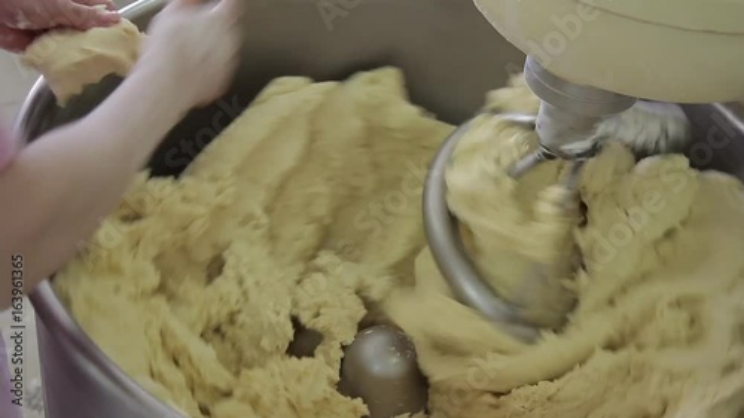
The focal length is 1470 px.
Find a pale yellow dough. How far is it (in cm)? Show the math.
Location: (84, 57)
Endpoints: (24, 64), (142, 40)
Apparent span = √((142 − 24)² + (64 − 40)²) = 120 px
True span ≈ 14.0 cm
Depth = focal length × true span / apparent span = 1470 × 14.0 / 120 = 171.5 cm
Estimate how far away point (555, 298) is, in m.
1.83
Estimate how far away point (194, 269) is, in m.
1.93
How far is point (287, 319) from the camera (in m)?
1.96
